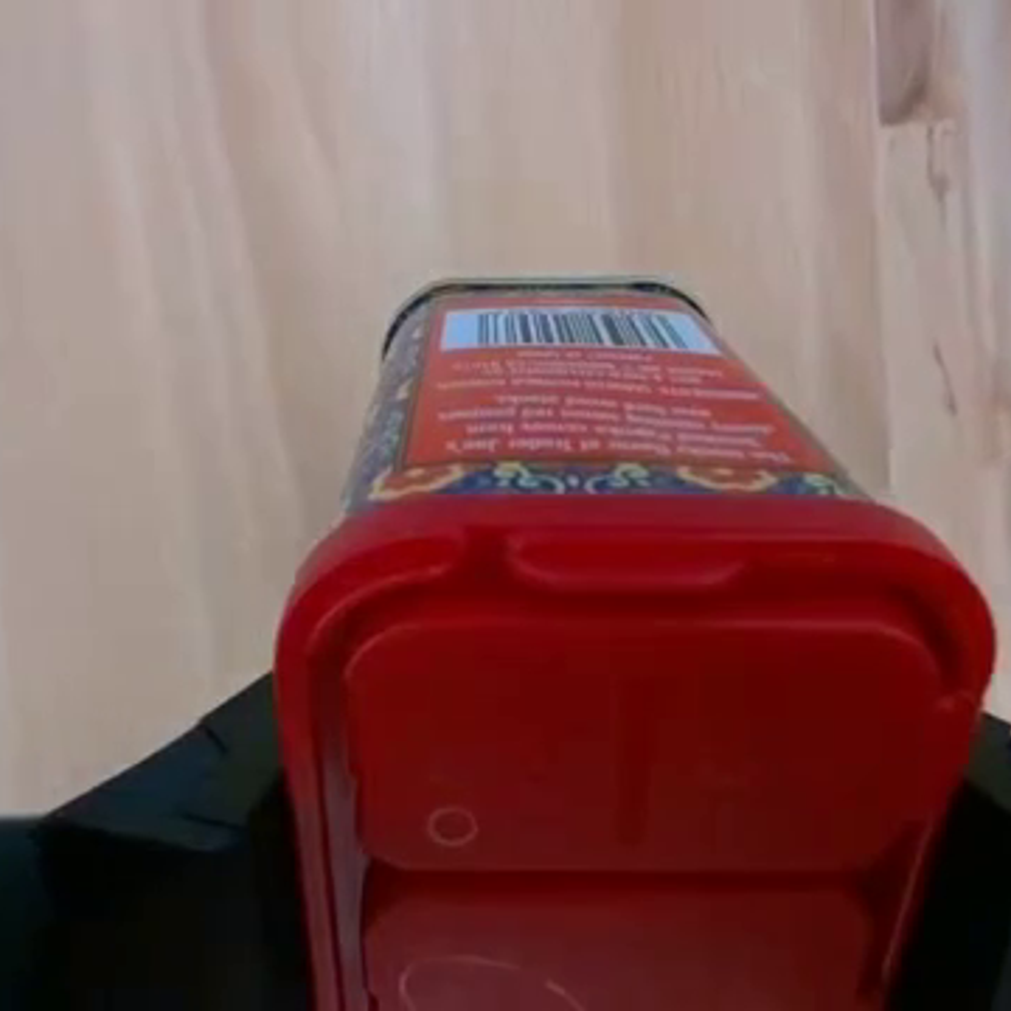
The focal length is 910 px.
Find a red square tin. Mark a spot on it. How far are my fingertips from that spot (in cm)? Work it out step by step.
Where the fingertips would meet: at (566, 673), depth ≈ 11.0 cm
Red square tin: at (630, 647), depth ≈ 5.6 cm
Forward = object depth − fingertip depth = 5.6 − 11.0 = -5.4 cm
Right of the fingertips ≈ -0.1 cm
Down from the fingertips ≈ -1.1 cm
Total distance = √(forward² + right² + down²) = √((-5.4)² + (-0.1)² + (-1.1)²) = 5.5 cm
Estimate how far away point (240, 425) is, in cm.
31.9
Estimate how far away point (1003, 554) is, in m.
0.302
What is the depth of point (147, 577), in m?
0.323
